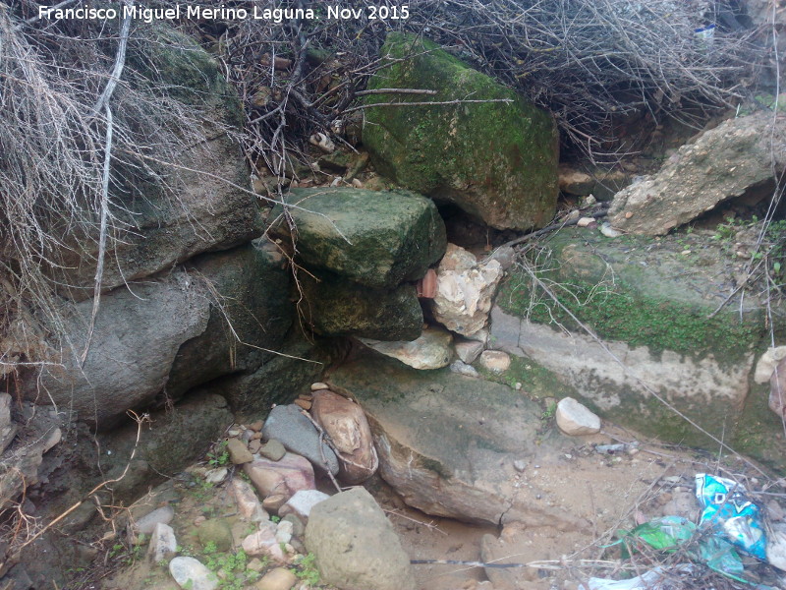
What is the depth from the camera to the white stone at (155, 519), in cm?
259.4
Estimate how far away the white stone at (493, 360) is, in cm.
355.9
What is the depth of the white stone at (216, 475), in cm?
286.7
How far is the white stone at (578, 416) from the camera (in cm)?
324.0
